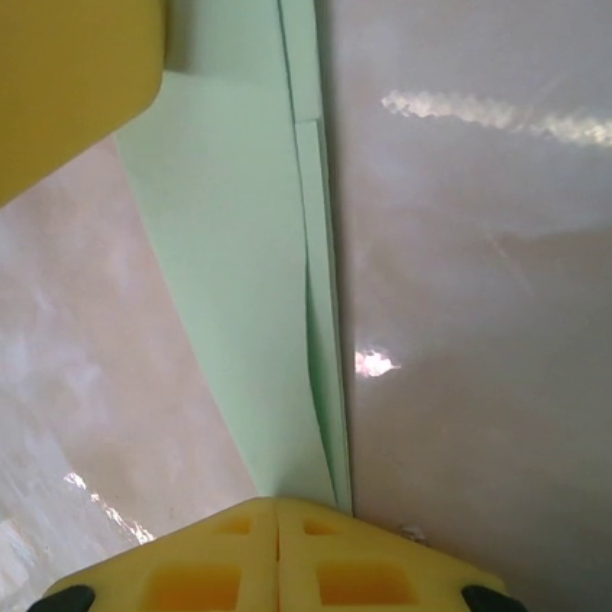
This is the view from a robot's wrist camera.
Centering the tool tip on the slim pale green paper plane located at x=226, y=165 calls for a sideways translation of 8 mm left.
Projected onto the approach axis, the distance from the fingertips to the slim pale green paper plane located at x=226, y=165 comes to 14 mm.
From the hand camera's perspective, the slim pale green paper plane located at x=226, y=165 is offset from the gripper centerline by 56 mm up.
